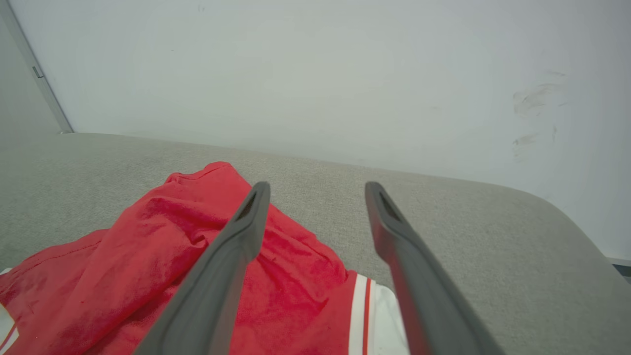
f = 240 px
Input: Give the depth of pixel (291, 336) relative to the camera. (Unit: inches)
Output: 7.2
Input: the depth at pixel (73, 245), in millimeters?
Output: 235
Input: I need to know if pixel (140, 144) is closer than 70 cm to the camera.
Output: yep
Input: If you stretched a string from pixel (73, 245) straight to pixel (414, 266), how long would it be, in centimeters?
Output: 32.5
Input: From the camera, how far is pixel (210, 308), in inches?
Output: 2.4
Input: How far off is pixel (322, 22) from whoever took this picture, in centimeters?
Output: 50.0
